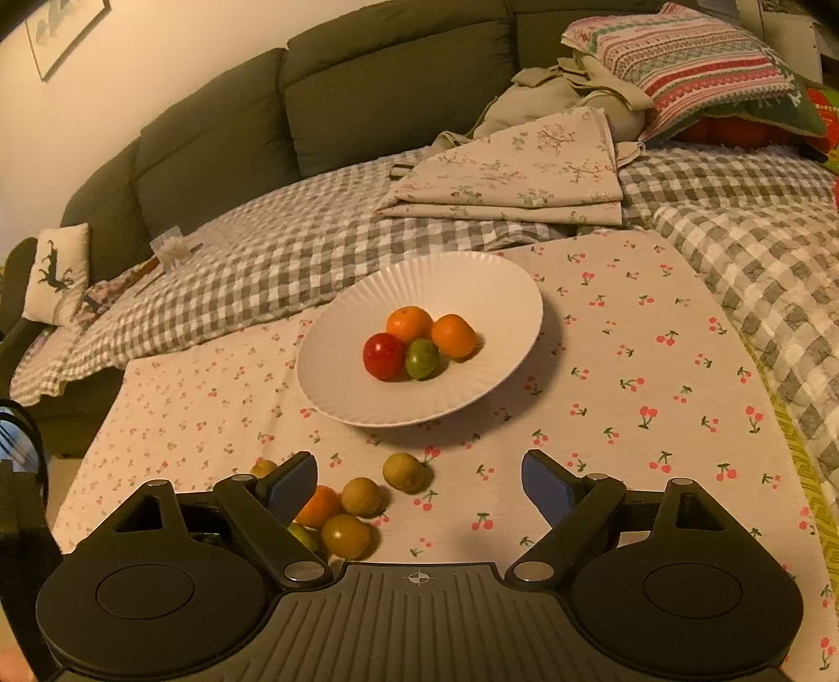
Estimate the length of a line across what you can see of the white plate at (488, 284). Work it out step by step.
Physical size ≈ 20.8 cm
Opposite edges: (306, 396), (534, 282)
Size in pixels = √((534 - 306)² + (396 - 282)²) = 255 px
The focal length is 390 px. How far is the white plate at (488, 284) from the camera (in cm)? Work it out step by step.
Depth = focal length · physical size / size in pixels = 390 · 20.8 / 255 = 31.8 cm
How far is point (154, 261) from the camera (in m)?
0.921
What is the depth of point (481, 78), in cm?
68.0
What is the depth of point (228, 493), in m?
0.081
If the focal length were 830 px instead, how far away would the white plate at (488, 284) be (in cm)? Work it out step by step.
Depth = focal length · physical size / size in pixels = 830 · 20.8 / 255 = 67.7 cm
